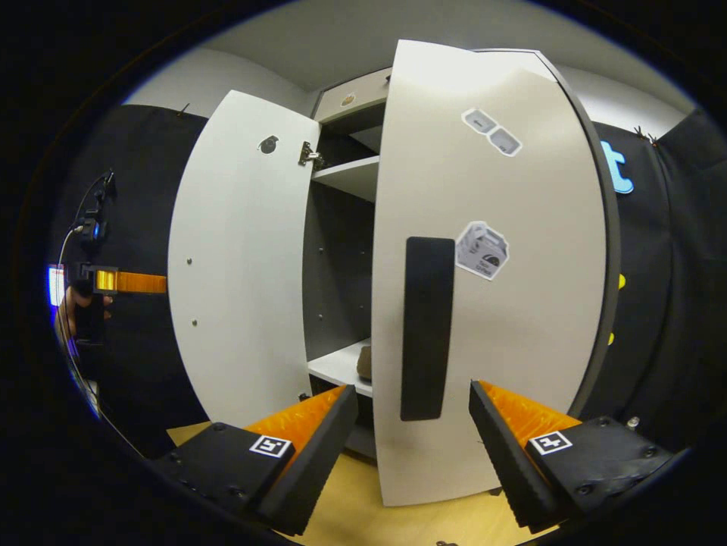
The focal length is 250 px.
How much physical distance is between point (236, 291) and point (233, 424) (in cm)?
27.0

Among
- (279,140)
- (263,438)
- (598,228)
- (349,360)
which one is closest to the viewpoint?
(263,438)

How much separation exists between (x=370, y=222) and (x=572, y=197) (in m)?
0.558

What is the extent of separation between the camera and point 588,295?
15.1 cm

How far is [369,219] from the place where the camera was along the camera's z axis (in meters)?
0.673

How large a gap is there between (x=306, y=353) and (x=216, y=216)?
1.138ft

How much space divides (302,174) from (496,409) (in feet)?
1.691

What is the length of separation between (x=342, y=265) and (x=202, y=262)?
340 millimetres

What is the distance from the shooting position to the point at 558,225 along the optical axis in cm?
15.7

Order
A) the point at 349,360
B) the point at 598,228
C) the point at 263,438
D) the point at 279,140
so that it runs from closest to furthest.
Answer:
the point at 263,438
the point at 598,228
the point at 279,140
the point at 349,360

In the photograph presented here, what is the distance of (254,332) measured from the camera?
0.377 m

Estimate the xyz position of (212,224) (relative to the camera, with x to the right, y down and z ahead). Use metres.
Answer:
(-0.240, -0.084, 0.316)

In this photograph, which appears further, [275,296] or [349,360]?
[349,360]

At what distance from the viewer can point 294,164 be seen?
1.420 ft

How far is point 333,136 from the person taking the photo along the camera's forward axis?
515mm

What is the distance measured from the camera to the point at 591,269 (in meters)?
0.150

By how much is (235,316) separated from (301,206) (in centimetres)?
26.6

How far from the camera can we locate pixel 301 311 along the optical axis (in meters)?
0.462

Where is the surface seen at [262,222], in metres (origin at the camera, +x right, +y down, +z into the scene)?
(-0.182, -0.099, 0.392)

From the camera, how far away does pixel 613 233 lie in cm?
13.7

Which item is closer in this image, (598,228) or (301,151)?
(598,228)

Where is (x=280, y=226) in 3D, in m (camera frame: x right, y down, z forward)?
(-0.157, -0.097, 0.425)

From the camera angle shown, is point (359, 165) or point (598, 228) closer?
point (598, 228)
